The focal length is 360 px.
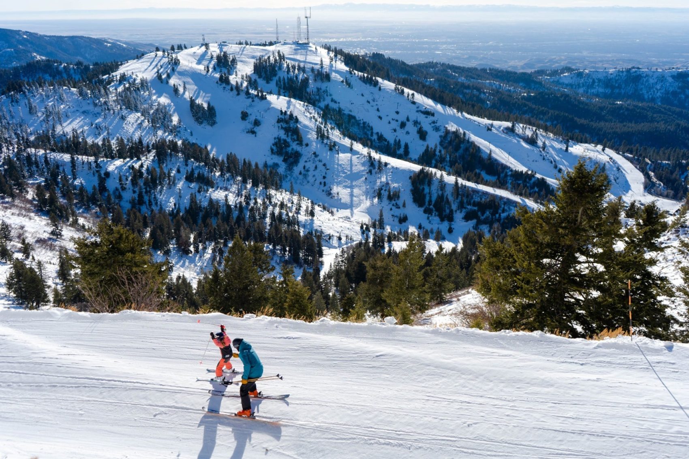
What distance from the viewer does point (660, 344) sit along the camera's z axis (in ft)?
35.2

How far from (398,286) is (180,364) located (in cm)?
2177

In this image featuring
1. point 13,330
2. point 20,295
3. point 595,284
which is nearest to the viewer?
point 13,330

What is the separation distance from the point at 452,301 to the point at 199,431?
37130 millimetres

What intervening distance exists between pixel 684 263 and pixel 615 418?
2903 centimetres

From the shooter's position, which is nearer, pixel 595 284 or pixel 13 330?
pixel 13 330

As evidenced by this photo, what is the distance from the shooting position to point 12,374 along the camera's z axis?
985 centimetres

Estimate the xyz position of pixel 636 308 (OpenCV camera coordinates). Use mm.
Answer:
(12474, 3376, 15344)

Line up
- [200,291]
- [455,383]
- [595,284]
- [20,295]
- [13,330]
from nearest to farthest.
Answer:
1. [455,383]
2. [13,330]
3. [595,284]
4. [20,295]
5. [200,291]

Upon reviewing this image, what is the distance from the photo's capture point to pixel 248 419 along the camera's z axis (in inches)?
334

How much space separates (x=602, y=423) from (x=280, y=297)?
25126 mm

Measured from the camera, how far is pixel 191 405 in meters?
8.89

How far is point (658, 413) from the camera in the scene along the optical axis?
8250 millimetres

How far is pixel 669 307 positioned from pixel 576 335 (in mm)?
8255

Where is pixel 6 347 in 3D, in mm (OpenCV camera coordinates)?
(-10321, 3612, 10961)

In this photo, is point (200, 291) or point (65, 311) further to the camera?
point (200, 291)

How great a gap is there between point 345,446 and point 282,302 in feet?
74.5

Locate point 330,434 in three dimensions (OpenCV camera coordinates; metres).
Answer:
(-0.32, 4.57, 8.02)

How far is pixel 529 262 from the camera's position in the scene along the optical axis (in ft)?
50.1

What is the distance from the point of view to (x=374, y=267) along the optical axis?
130 ft

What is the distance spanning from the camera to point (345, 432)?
8062 mm

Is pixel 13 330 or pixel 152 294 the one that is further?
pixel 152 294

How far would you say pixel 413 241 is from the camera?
30.9 m
